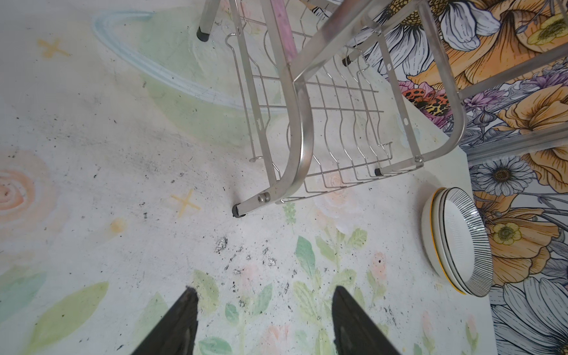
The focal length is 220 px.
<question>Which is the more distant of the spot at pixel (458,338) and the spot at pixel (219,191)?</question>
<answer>spot at pixel (458,338)</answer>
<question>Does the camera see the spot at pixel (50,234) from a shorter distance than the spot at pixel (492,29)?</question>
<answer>yes</answer>
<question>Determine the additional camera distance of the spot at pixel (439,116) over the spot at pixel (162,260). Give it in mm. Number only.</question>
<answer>472</answer>
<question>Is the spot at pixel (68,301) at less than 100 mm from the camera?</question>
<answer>no</answer>
